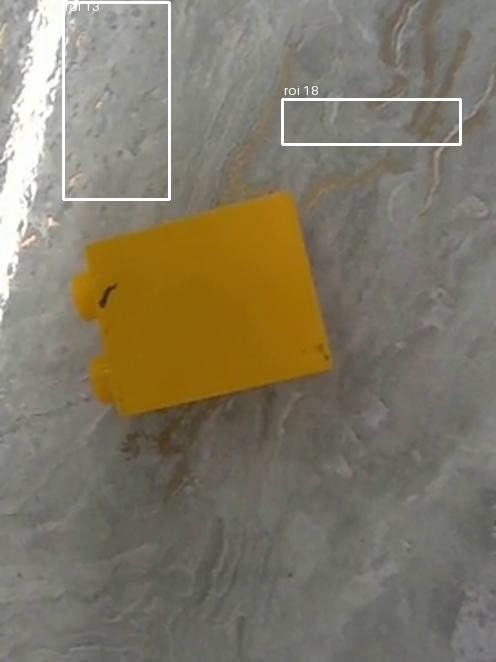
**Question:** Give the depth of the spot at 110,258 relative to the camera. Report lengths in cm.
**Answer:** Estimated at 12.6 cm.

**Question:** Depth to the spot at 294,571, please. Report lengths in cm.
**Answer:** The spot at 294,571 sits about 13.3 cm away.

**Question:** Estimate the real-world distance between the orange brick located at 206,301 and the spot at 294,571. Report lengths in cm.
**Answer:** About 5.4 cm apart.

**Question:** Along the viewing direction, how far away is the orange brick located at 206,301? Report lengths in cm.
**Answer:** 12.3 cm.

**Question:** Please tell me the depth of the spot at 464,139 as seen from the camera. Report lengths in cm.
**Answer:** Roughly 13.6 cm from the viewpoint.

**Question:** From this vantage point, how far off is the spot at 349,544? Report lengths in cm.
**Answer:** 13.2 cm from the camera.

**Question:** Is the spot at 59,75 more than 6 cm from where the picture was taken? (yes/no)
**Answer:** yes

